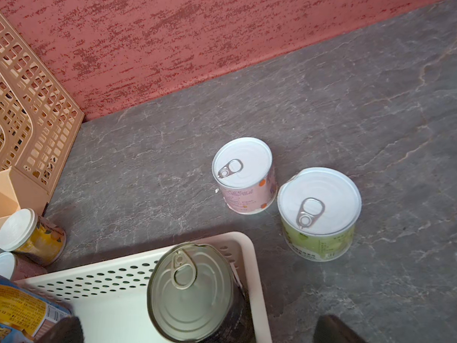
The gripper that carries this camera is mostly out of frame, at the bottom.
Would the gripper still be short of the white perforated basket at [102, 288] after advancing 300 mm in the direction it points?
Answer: No
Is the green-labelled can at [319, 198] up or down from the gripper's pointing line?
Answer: Down
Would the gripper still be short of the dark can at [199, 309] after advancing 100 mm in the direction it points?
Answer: No
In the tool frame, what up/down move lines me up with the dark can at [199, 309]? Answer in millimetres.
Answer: Down by 74 mm
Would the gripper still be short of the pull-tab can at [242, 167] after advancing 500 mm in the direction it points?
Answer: No
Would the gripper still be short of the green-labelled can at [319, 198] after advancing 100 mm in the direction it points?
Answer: Yes
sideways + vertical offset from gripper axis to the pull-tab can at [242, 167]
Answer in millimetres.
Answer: Right by 57 mm; down by 30 mm
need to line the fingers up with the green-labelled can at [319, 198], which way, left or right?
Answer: Right
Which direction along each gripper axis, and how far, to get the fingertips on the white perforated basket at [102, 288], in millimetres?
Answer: Left by 119 mm; down by 163 mm; forward by 171 mm
